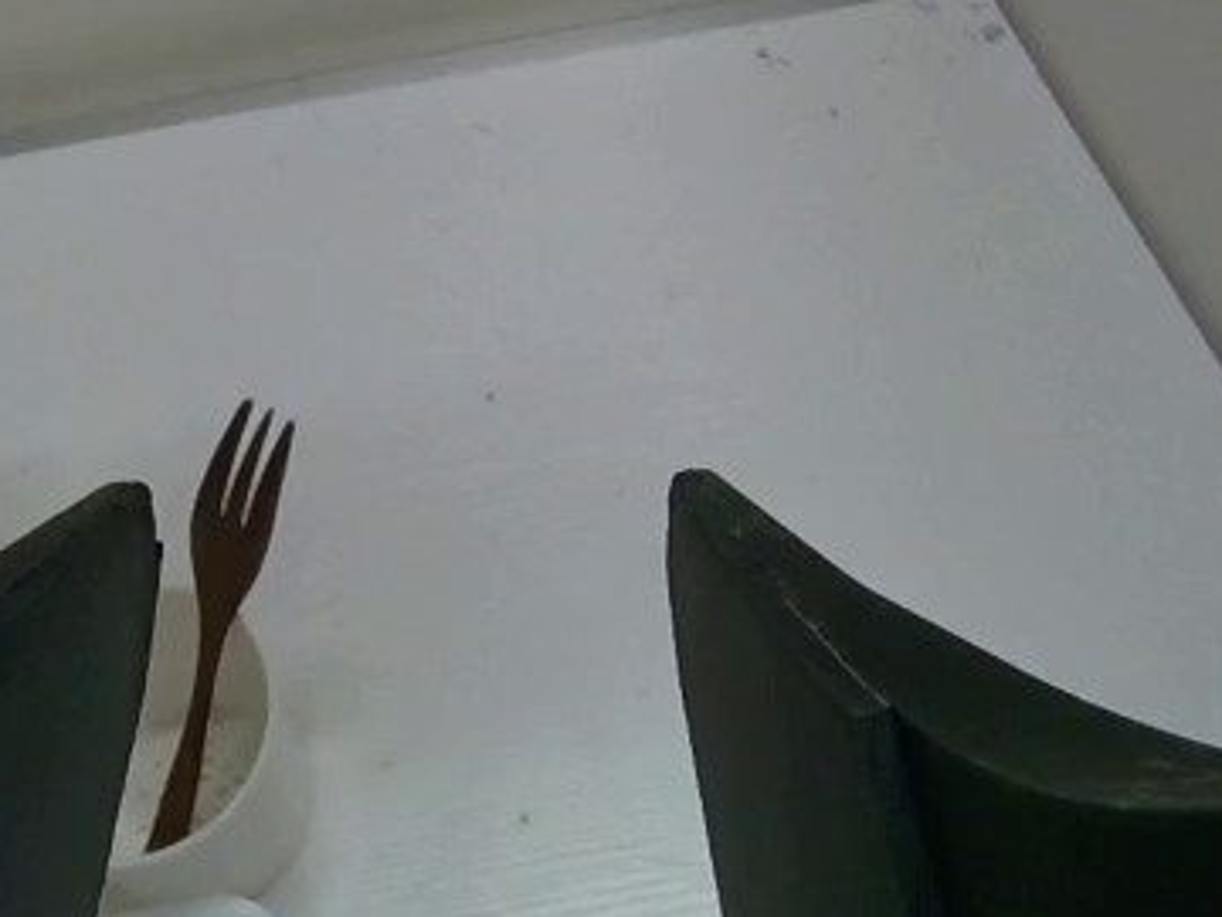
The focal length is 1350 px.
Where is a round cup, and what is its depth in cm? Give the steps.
Location: (252, 806)
Edges: (198, 899), (249, 632)
Span in the image = sqrt((249 - 198)^2 + (899 - 632)^2) = 272 px
Physical span: about 7.2 cm
Depth = focal length * physical span / span in the image = 1350 * 7.2 / 272 = 35.7 cm
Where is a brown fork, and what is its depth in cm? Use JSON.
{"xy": [235, 507], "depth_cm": 35.2}
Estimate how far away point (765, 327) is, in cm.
51.0
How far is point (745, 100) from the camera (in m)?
0.579
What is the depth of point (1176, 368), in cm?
48.7
